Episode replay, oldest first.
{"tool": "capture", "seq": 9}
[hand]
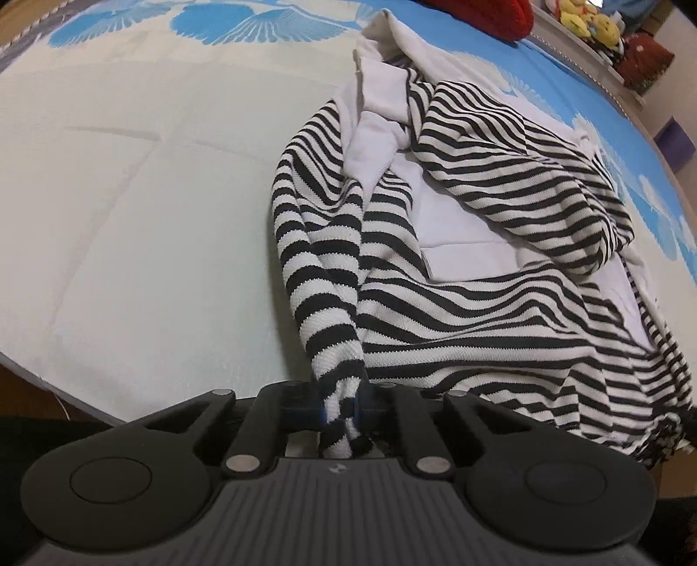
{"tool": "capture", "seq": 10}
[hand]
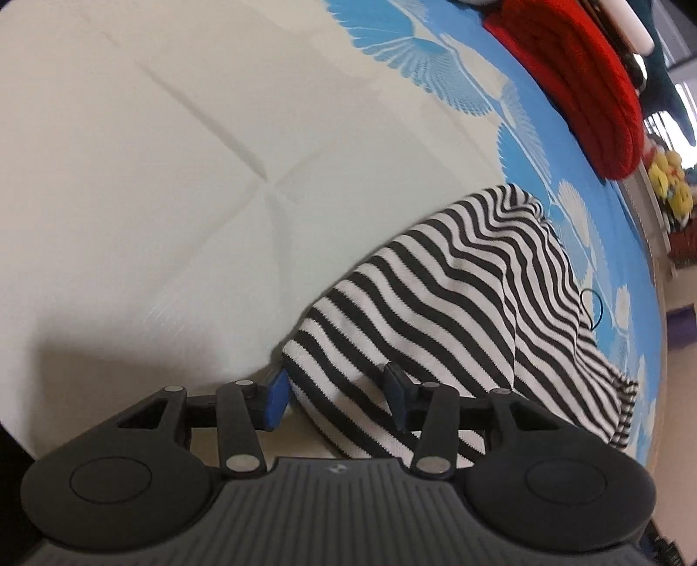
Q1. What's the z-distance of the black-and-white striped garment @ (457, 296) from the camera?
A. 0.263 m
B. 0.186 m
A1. B

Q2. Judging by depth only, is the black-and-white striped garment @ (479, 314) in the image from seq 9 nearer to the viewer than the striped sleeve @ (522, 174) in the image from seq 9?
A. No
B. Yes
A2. B

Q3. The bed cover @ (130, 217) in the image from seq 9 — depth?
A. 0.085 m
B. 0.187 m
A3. B

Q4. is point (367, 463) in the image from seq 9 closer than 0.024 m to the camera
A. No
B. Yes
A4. A

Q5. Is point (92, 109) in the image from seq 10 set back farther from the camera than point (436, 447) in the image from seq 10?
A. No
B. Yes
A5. B

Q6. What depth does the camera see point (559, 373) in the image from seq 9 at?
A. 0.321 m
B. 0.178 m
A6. B

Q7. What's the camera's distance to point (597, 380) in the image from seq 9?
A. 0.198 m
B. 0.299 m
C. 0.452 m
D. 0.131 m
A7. A

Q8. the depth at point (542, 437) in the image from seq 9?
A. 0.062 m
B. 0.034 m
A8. A

